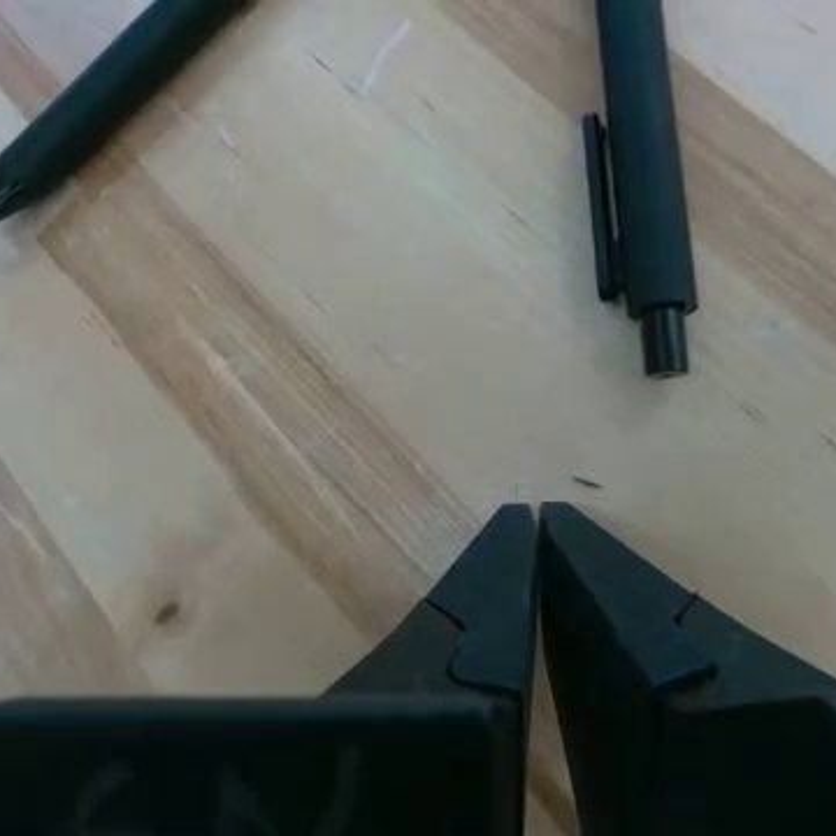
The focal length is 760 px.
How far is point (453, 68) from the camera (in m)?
0.13
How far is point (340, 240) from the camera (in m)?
0.13
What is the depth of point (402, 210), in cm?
12.6
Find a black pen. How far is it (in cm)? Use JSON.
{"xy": [26, 159], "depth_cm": 13.9}
